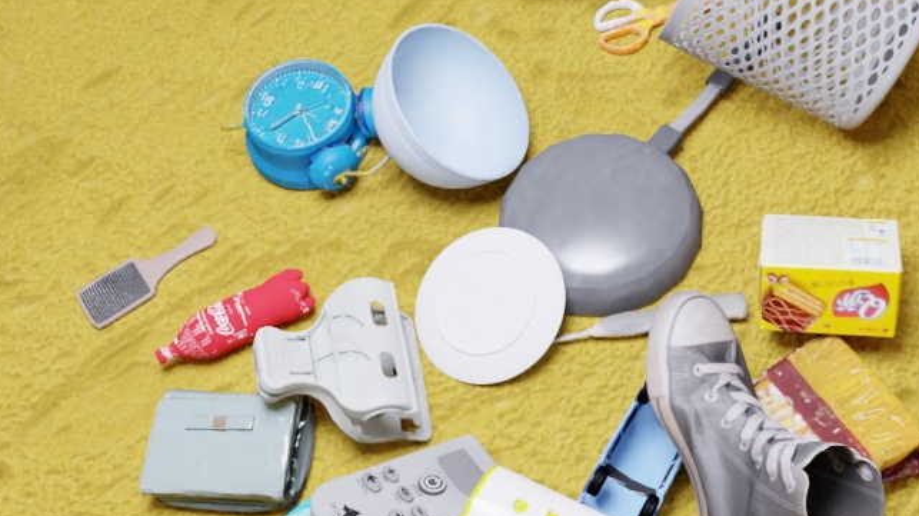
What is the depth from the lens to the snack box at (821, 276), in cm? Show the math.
Edge pixels: (759, 276), (901, 276)
Physical size across the view ≈ 11.2 cm
Size in pixels = 901 − 759 = 142 px
Focal length ≈ 1310 px
Depth = focal length × physical size ÷ size in pixels = 1310 × 11.2 ÷ 142 = 103.3 cm
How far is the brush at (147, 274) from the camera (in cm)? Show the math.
Edge pixels: (84, 313), (215, 232)
Physical size across the view ≈ 13.8 cm
Size in pixels = √((215 − 84)² + (313 − 232)²) = 154 px
Depth = focal length × physical size ÷ size in pixels = 1310 × 13.8 ÷ 154 = 117.4 cm
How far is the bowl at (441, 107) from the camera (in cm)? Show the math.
Edge pixels: (448, 25), (448, 189)
Physical size across the view ≈ 14.4 cm
Size in pixels = 189 − 25 = 164 px
Depth = focal length × physical size ÷ size in pixels = 1310 × 14.4 ÷ 164 = 115.0 cm
